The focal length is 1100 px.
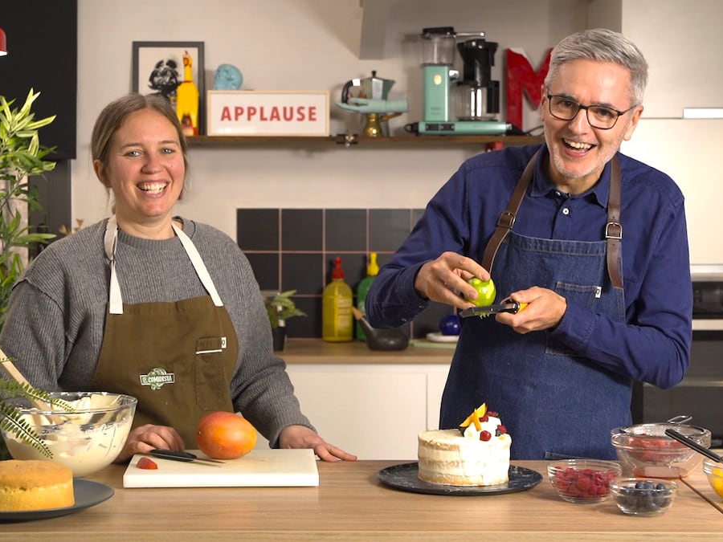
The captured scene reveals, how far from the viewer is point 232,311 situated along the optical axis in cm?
239

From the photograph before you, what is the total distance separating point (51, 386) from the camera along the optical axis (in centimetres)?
217

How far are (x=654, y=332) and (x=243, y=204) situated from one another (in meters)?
2.61

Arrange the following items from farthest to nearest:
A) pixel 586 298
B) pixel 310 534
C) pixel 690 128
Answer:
1. pixel 690 128
2. pixel 586 298
3. pixel 310 534

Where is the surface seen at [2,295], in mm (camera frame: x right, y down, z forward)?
(-987, 66, 3026)

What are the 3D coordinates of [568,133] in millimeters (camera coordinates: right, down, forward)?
(401, -266, 2140)

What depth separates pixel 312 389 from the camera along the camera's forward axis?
4.02 meters

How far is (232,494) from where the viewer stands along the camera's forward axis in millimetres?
1759

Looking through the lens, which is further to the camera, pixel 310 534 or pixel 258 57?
pixel 258 57

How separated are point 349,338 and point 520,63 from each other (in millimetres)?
1296

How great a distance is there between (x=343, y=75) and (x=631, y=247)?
240 centimetres

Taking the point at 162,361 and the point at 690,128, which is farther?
the point at 690,128

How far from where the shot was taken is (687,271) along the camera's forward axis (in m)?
2.24

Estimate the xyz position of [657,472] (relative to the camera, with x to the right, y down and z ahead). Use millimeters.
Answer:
(502, 342, 1876)

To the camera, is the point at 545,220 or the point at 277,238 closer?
the point at 545,220

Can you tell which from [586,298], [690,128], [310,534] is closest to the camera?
[310,534]

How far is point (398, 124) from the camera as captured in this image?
14.8 feet

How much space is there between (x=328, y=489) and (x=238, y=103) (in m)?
2.66

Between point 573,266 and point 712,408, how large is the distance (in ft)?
6.54

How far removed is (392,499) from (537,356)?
0.60m

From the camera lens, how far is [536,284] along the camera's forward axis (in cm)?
226

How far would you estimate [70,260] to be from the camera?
7.35 feet

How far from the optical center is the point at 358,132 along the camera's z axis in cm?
446
